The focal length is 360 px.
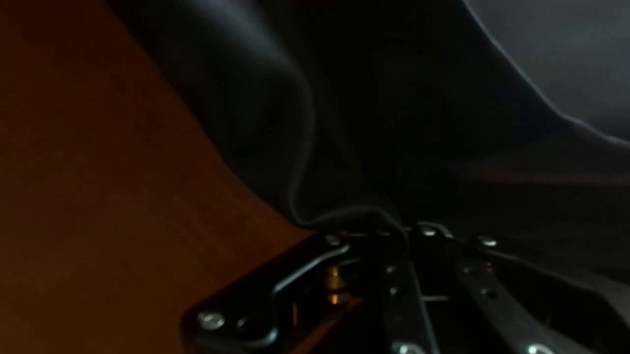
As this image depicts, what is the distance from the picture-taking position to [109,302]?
0.995 ft

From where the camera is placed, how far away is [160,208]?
0.30 metres

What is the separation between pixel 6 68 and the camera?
266 mm

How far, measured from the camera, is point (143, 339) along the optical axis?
0.31 metres

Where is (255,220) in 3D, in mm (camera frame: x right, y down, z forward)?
(-54, 36, 316)

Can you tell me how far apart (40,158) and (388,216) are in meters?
0.28

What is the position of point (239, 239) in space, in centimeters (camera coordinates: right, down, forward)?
(-6.8, 5.3, 31.5)

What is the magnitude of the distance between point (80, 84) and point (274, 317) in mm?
274

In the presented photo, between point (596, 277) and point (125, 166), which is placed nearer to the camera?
point (596, 277)

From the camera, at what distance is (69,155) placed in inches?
11.12

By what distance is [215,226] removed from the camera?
310mm

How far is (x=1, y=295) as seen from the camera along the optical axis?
0.29 meters

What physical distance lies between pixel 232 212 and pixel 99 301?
0.432ft

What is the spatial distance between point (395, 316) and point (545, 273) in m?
0.05

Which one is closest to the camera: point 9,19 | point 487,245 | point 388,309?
point 388,309

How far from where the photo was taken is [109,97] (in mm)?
282

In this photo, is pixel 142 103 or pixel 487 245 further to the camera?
pixel 142 103

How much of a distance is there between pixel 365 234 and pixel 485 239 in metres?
0.04

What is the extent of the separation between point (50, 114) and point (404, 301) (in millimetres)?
305

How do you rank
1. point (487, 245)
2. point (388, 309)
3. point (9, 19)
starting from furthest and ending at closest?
point (9, 19)
point (487, 245)
point (388, 309)

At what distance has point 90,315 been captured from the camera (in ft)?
0.99

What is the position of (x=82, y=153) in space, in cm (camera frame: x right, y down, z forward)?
(-18.4, -2.0, 28.4)
